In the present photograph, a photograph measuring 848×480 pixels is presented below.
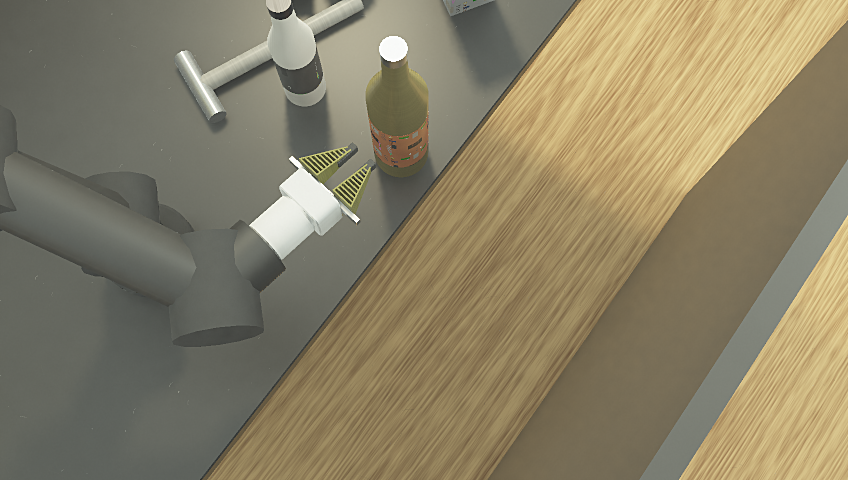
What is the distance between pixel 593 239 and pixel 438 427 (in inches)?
21.51

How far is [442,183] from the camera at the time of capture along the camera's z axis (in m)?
1.962

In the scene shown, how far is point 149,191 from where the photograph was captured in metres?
1.024

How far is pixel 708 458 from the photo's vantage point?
5.895 feet

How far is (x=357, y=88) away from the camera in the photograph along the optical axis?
122.3cm

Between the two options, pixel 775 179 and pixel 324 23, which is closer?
pixel 775 179

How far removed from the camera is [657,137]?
6.533ft

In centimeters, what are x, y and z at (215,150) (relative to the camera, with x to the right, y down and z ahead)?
(-29.4, -12.6, 119.8)

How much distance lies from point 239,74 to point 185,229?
9.61 inches

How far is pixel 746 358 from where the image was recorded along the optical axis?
21.86 inches

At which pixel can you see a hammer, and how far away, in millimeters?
[248, 60], 1209 millimeters

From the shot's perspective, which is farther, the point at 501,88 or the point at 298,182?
the point at 501,88

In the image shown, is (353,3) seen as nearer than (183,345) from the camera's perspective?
No

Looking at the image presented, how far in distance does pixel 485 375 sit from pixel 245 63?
3.029 feet

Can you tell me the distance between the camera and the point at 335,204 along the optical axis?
0.909 m

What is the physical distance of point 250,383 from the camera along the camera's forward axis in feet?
3.645

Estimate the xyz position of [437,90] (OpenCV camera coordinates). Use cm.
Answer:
(1.9, -21.5, 122.2)

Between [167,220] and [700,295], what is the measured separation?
695mm
